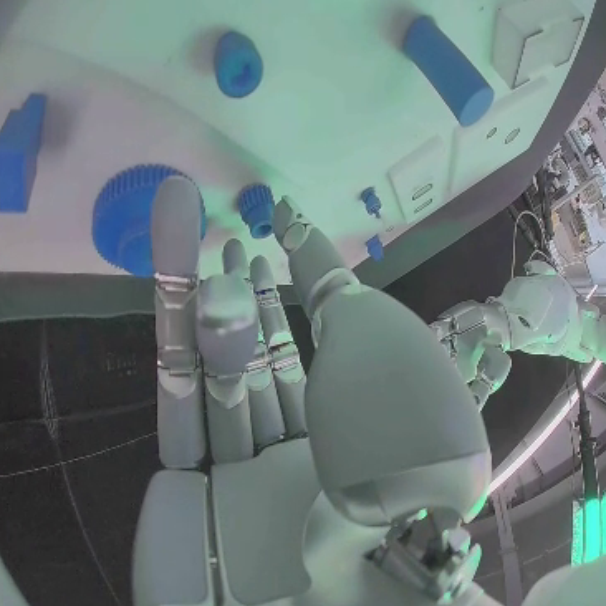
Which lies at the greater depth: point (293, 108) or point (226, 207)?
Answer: point (226, 207)
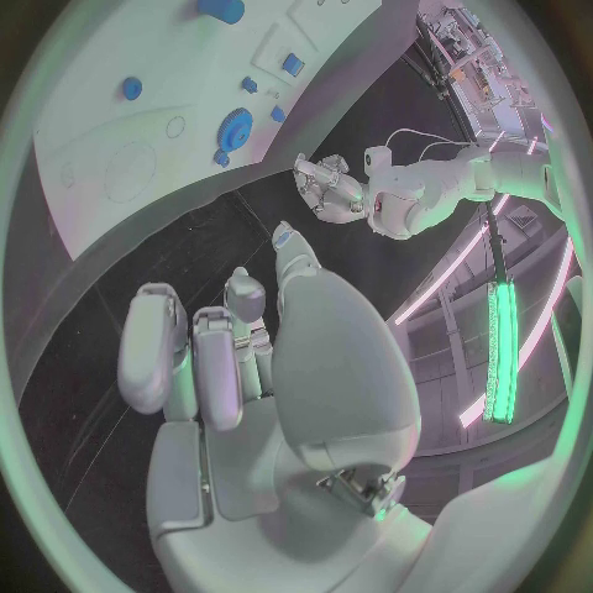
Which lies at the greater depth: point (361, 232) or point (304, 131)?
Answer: point (361, 232)
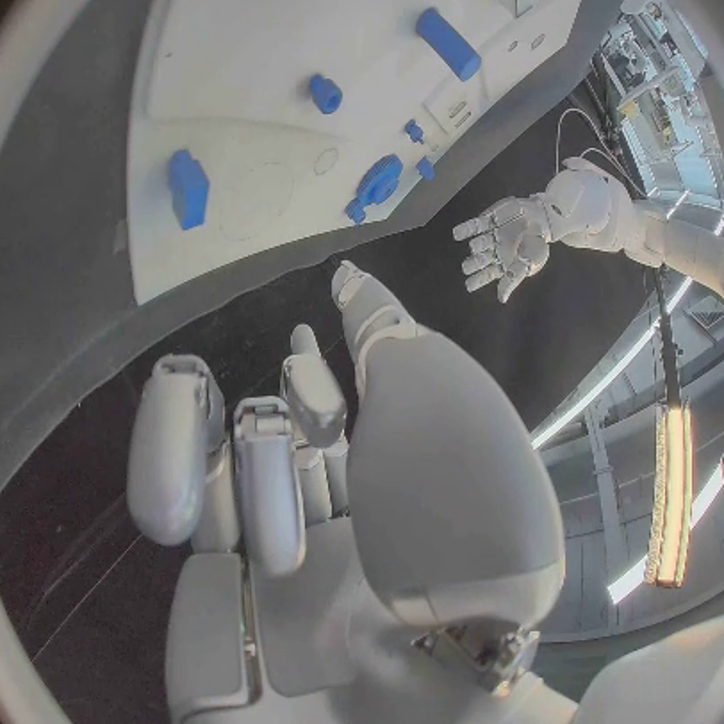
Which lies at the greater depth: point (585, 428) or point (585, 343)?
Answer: point (585, 428)
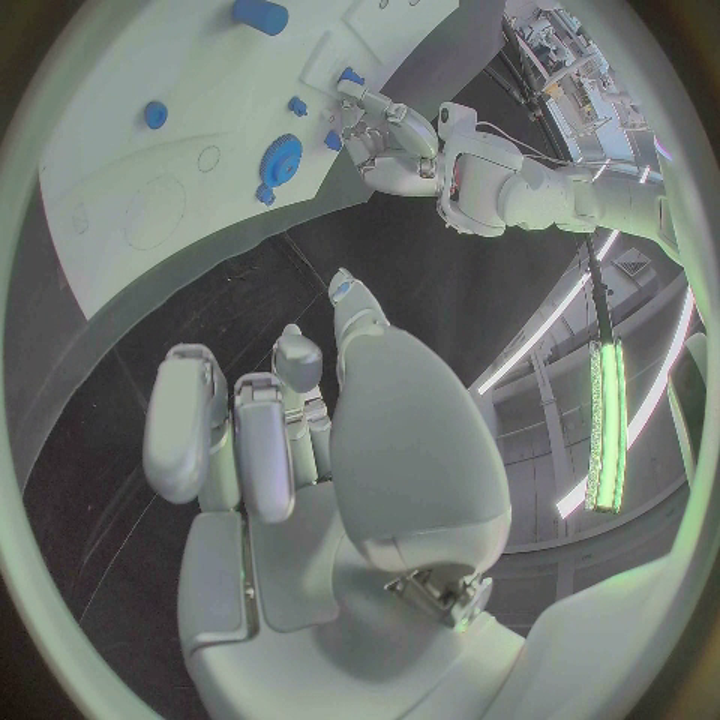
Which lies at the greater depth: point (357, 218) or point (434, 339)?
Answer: point (434, 339)
